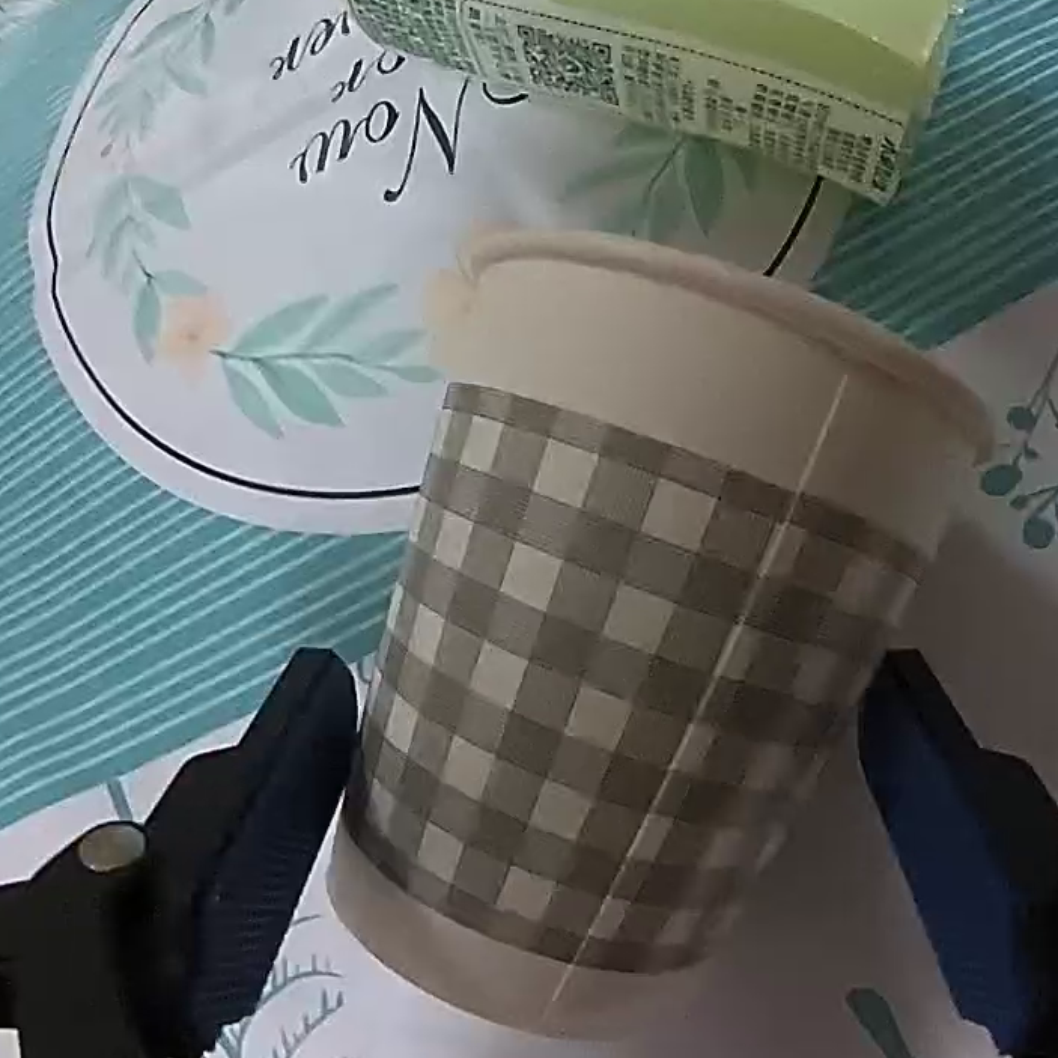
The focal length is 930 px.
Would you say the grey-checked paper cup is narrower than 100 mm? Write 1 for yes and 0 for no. 1
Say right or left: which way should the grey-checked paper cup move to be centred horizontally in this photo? left
